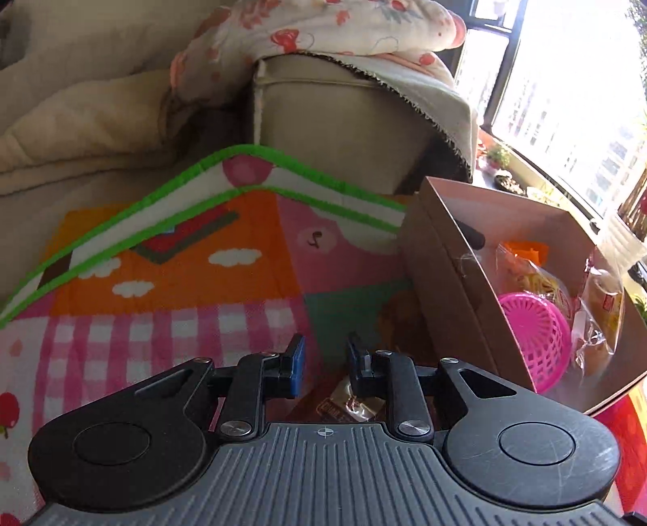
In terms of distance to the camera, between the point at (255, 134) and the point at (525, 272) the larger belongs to the point at (255, 134).
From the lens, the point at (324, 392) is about 15 cm away.
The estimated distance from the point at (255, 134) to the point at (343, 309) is 18 cm.
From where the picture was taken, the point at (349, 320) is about 20 cm away.
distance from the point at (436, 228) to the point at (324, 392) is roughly 13 cm
